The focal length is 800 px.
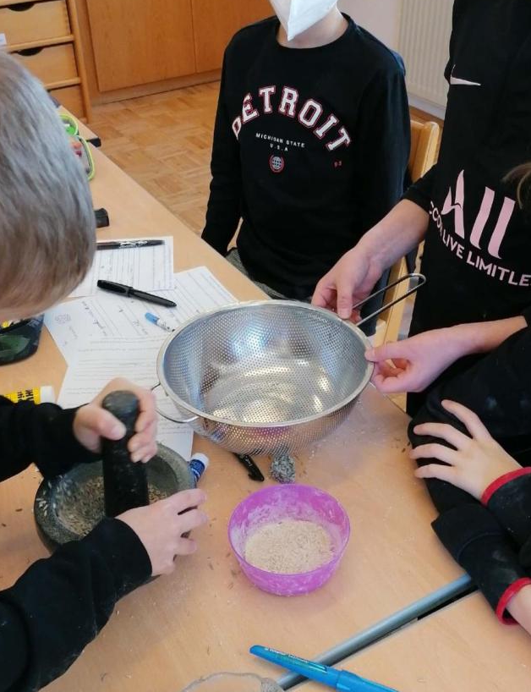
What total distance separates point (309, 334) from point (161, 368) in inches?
8.4

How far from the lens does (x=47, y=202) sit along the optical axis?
24.1 inches

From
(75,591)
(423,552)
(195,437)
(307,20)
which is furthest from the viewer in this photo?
(307,20)

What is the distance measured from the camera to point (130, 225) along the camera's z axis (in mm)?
1487

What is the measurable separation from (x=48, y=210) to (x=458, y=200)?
69 cm

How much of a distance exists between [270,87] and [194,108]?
104 inches

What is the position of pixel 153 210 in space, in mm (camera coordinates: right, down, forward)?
(-213, -259, 1540)

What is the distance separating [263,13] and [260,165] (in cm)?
299

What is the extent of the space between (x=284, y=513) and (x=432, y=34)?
310cm

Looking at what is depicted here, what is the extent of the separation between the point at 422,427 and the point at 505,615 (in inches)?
9.6

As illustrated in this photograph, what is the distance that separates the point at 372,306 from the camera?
1519 millimetres

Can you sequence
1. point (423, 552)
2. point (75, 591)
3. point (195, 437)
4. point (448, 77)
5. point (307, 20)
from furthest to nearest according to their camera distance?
1. point (307, 20)
2. point (448, 77)
3. point (195, 437)
4. point (423, 552)
5. point (75, 591)

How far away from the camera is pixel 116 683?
0.72 m

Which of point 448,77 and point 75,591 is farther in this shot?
point 448,77

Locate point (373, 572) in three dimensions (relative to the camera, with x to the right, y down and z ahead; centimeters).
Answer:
(11, 23, 82)

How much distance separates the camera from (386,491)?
0.92 metres

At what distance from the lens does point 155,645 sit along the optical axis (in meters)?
0.75

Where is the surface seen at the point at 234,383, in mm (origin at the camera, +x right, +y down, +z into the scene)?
(-40, 49, 1053)

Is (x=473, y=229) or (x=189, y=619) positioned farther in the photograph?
(x=473, y=229)

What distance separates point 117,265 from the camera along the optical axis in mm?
1353

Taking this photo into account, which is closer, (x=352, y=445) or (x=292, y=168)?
(x=352, y=445)

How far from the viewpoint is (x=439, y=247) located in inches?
47.7

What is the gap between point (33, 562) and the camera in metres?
0.79
